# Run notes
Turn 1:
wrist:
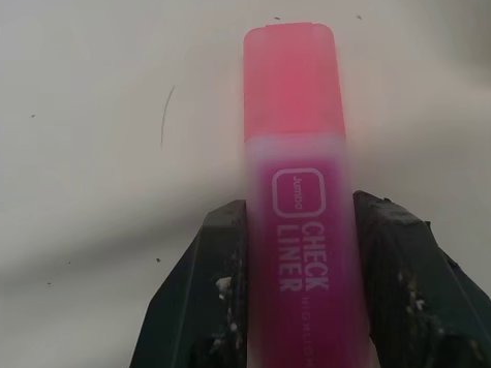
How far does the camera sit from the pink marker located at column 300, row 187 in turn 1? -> 8.6 centimetres.
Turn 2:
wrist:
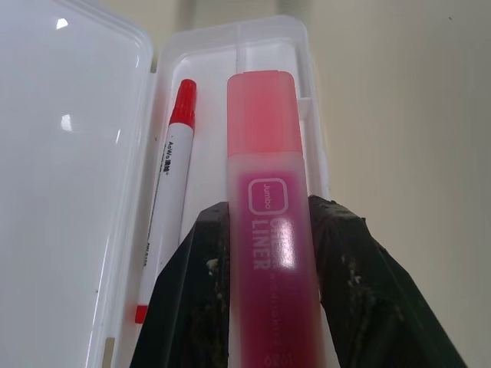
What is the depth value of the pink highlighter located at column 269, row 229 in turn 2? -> 8.8 centimetres.
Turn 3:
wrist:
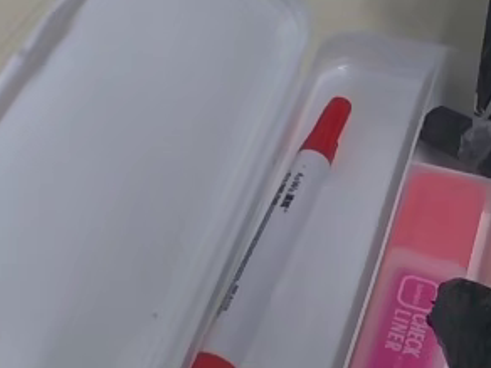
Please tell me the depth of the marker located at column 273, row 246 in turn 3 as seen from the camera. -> 22.7 centimetres.
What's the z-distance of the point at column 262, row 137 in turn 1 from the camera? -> 9.3 centimetres.
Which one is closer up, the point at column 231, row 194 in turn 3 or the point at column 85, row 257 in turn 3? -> The point at column 85, row 257 in turn 3.
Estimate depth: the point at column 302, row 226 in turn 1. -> 8.3 centimetres.
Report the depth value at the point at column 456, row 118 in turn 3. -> 25.4 centimetres.
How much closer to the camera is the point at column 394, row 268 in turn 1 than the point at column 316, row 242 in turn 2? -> 2.2 centimetres.
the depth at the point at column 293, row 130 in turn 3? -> 26.7 centimetres.
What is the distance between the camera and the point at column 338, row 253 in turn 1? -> 8.1 centimetres.
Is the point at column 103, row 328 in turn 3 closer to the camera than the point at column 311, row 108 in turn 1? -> No.
